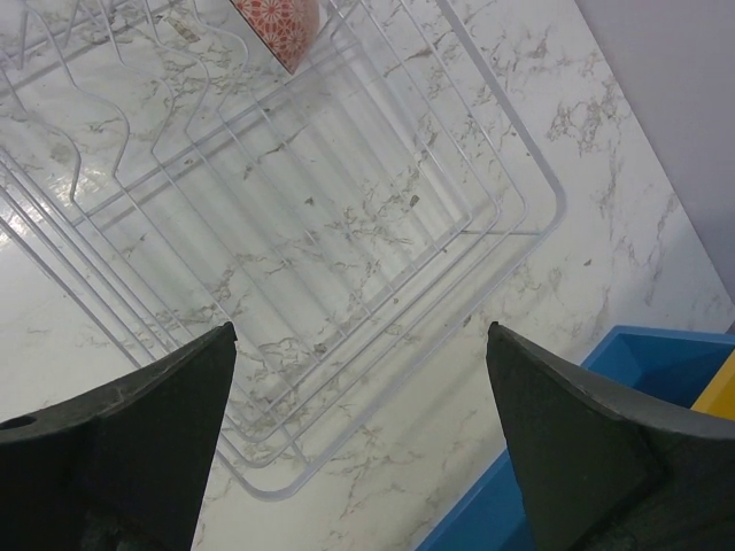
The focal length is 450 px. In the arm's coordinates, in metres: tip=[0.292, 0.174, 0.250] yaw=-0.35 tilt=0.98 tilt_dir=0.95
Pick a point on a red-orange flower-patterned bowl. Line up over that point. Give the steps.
Red-orange flower-patterned bowl: pixel (287, 23)
Where the gripper would land: (256, 319)
Offset right in the picture ≈ 0.001 m
Offset up in the picture ≈ 0.186 m
Picture right, in the arm's axes = (cos(yaw), sin(yaw)) = (cos(-0.35), sin(-0.35)) = (0.939, -0.343)
Picture up, in the arm's axes = (-sin(yaw), cos(yaw)) = (0.343, 0.939)
Move = offset right × picture right + offset up × picture up = 0.001 × (0.939, -0.343) + 0.186 × (0.343, 0.939) = (0.065, 0.174) m
New position = tip + move = (0.292, 0.174) + (0.065, 0.174) = (0.357, 0.348) m
Length of the move = √(0.065² + 0.174²) = 0.186 m
Lined up before the move (within 0.02 m)? 0.186 ≥ 0.02, so no
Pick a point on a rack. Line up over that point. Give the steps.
Rack: pixel (335, 209)
Where the gripper would land: (256, 319)
Offset right in the picture ≈ 0.068 m
Offset up in the picture ≈ 0.095 m
Picture right, in the arm's axes = (cos(yaw), sin(yaw)) = (cos(-0.35), sin(-0.35)) = (0.939, -0.343)
Picture up, in the arm's axes = (-sin(yaw), cos(yaw)) = (0.343, 0.939)
Move = offset right × picture right + offset up × picture up = 0.068 × (0.939, -0.343) + 0.095 × (0.343, 0.939) = (0.096, 0.066) m
New position = tip + move = (0.292, 0.174) + (0.096, 0.066) = (0.388, 0.240) m
Length of the move = √(0.096² + 0.066²) = 0.116 m
Lined up before the move (within 0.02 m)? 0.116 ≥ 0.02, so no
